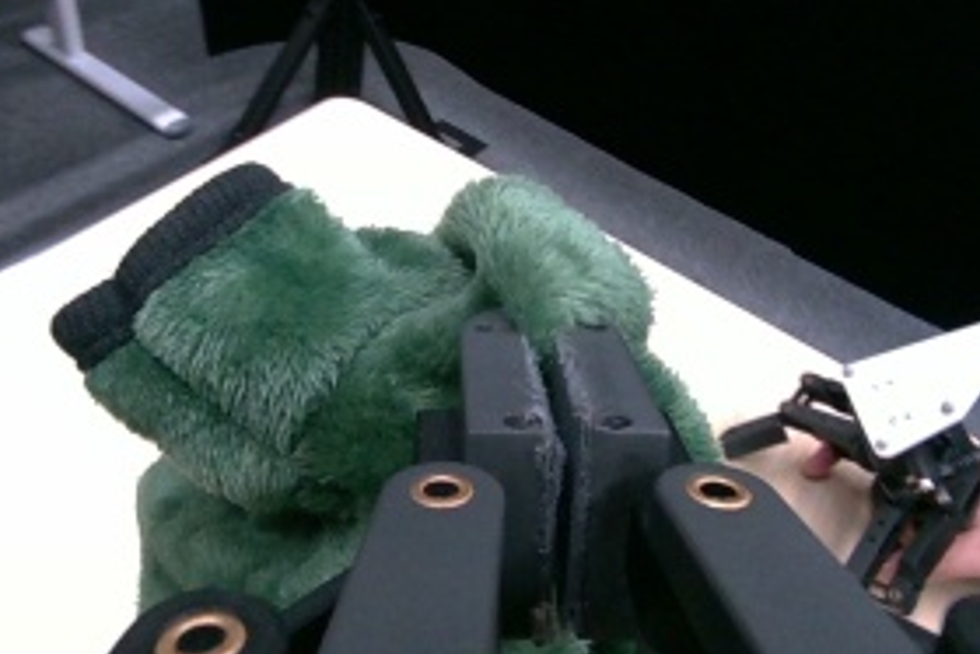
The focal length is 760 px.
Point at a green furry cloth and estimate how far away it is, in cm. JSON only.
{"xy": [260, 344], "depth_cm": 11.9}
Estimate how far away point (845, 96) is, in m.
1.27
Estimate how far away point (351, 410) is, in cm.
11.9
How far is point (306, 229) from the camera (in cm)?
13.4
